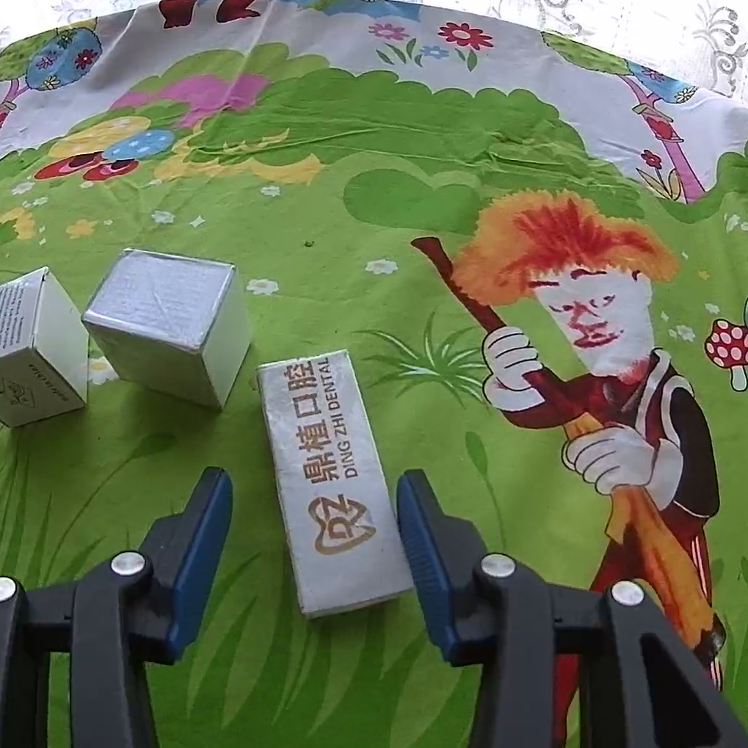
In camera directions, the silver-topped cube box at (x=171, y=326) must be moved to the white printed cube box at (x=22, y=360) by 6 cm to the left, 1 cm down and 0 cm forward.
Camera depth of the long white dental box at (x=332, y=483) relative to the green cartoon cloth at (x=382, y=147): closer.
Since the long white dental box at (x=332, y=483) won't move, the white printed cube box at (x=22, y=360) must go to the right in the image to meet it.
In the photo, the white printed cube box at (x=22, y=360) appears, relative to the green cartoon cloth at (x=382, y=147), more to the left.
The answer for where the white printed cube box at (x=22, y=360) is vertically in the image relative to the long white dental box at (x=332, y=483) is up.
